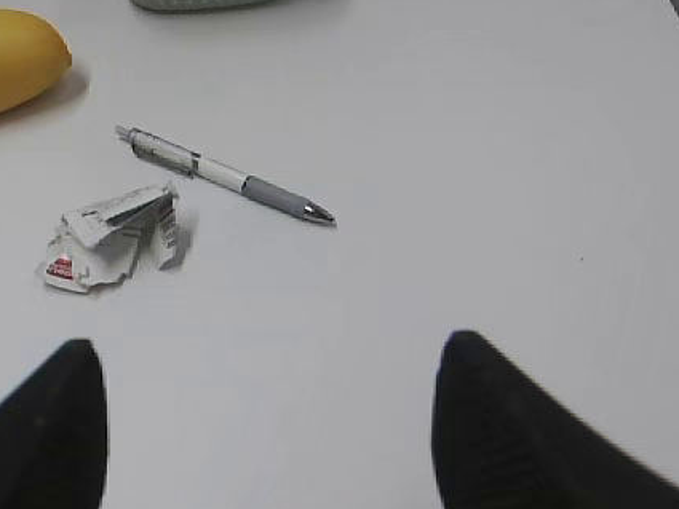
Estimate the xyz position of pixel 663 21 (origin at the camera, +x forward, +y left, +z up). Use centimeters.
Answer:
(52.5, -20.9, 15.2)

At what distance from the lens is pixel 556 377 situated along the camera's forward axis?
0.375 metres

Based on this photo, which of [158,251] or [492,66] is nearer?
[158,251]

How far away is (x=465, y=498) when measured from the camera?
0.109 meters

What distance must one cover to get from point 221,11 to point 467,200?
225mm

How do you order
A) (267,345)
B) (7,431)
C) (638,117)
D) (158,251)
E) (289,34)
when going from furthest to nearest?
1. (289,34)
2. (638,117)
3. (158,251)
4. (267,345)
5. (7,431)

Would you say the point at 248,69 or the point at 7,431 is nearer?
the point at 7,431

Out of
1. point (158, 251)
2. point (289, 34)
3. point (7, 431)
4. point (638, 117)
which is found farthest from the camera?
point (289, 34)

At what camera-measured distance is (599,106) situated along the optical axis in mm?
480

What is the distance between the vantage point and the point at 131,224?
0.397m

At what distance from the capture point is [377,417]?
36.1 centimetres

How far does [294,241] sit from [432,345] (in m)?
0.092

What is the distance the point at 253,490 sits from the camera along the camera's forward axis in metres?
0.340

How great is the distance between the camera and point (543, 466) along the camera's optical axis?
0.085 meters

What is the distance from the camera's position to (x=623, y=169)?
45.1cm

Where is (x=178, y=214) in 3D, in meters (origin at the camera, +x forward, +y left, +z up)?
(0.427, 0.089, 0.022)

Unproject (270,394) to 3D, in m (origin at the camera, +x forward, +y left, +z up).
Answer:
(0.365, 0.032, -0.065)

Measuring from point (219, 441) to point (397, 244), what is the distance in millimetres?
139

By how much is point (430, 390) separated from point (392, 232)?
0.093 m

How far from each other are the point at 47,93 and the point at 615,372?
36.4 centimetres

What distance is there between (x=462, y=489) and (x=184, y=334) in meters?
0.290

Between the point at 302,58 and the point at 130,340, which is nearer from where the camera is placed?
the point at 130,340

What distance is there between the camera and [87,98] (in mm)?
480
